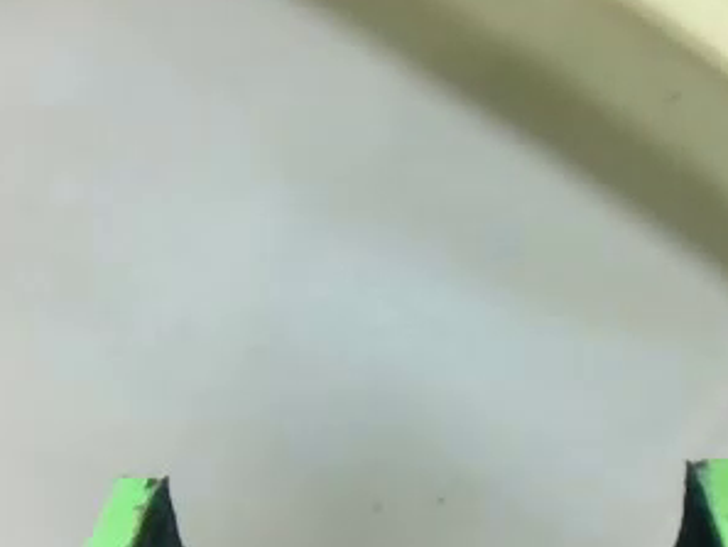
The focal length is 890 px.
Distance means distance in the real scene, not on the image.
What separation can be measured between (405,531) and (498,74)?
197mm

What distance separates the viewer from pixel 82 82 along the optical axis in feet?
1.190

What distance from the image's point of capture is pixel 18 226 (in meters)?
0.354

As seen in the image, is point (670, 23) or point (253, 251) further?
point (253, 251)

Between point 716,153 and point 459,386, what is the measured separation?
15.9cm

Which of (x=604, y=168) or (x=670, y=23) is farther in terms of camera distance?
(x=604, y=168)

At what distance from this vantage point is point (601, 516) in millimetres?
357

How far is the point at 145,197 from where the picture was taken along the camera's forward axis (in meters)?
0.359

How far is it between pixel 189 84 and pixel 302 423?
149mm

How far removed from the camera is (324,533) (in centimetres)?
34.9

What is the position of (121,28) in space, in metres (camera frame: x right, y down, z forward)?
(-0.107, -0.106, 0.366)

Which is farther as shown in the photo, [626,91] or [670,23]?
[626,91]

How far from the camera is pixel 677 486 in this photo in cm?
36.1

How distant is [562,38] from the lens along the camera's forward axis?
38.0 centimetres

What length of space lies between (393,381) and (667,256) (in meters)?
0.132

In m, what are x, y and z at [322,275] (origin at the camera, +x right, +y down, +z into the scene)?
(-0.017, 0.001, 0.361)

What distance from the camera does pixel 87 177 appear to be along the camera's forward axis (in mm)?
358

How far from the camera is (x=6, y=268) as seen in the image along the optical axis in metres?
0.352

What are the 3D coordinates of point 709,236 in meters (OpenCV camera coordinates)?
(0.154, -0.016, 0.374)

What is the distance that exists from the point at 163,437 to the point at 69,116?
140 mm
